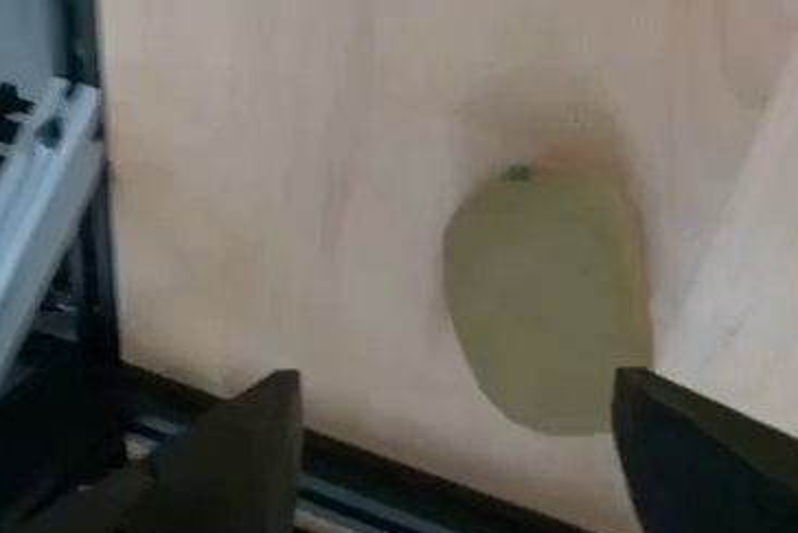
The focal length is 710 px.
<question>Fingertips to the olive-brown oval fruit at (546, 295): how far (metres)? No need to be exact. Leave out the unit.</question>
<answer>0.06</answer>
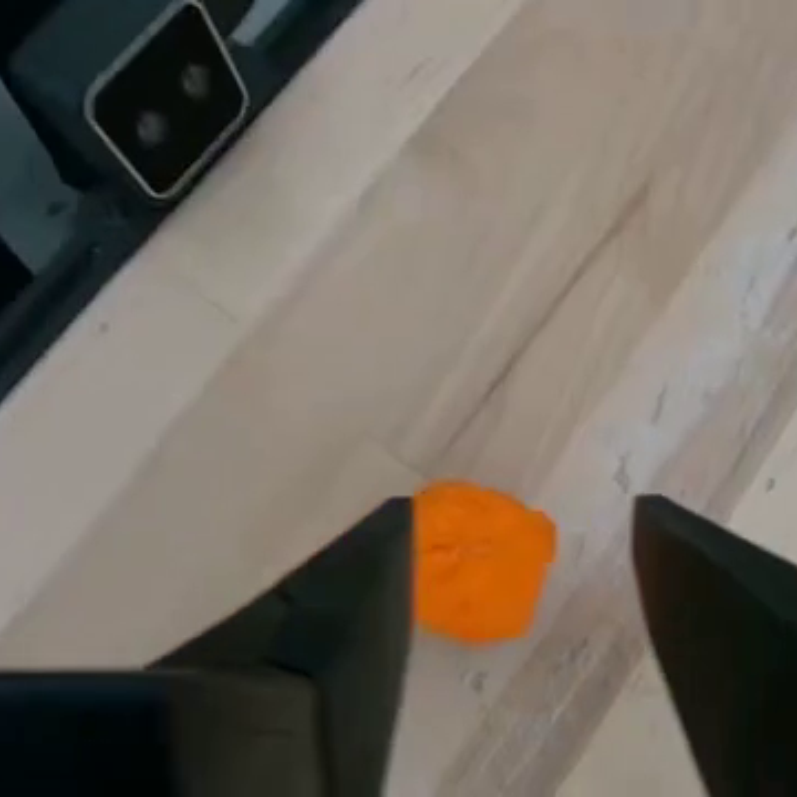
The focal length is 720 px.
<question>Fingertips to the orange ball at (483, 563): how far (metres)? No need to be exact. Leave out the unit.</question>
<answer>0.06</answer>
